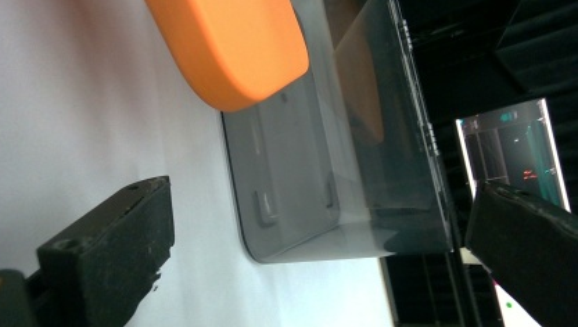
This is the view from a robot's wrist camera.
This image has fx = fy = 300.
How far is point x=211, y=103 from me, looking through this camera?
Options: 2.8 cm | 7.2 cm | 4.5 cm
7.2 cm

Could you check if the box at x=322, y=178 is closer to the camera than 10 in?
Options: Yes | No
Yes

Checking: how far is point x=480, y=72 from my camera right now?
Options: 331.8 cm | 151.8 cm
151.8 cm

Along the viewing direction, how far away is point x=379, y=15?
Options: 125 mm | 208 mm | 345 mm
125 mm

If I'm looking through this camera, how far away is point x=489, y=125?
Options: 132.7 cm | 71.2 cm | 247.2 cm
132.7 cm

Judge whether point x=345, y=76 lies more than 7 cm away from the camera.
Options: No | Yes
Yes

